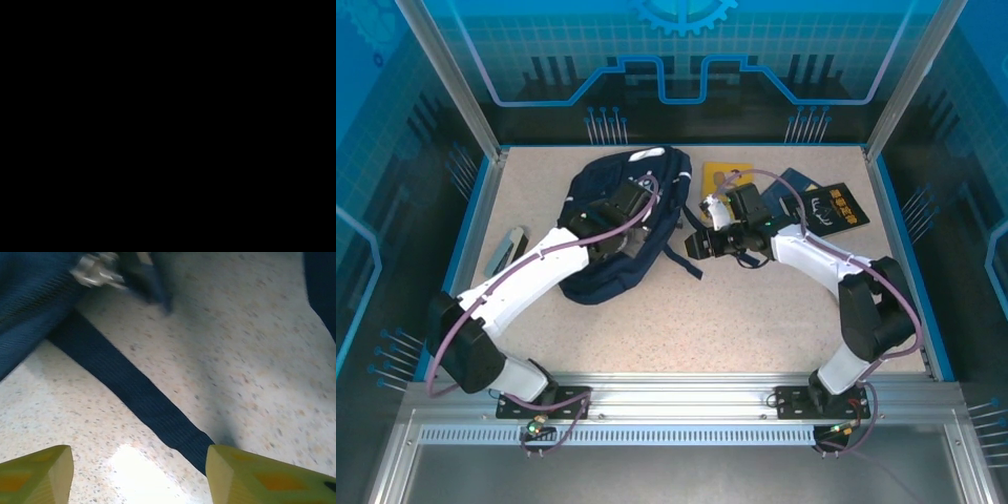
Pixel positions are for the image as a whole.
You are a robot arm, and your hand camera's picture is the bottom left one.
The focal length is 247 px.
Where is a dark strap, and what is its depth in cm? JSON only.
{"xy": [129, 388], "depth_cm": 23.6}
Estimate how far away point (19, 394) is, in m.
0.332
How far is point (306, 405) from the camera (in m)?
0.165
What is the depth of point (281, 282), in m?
0.187
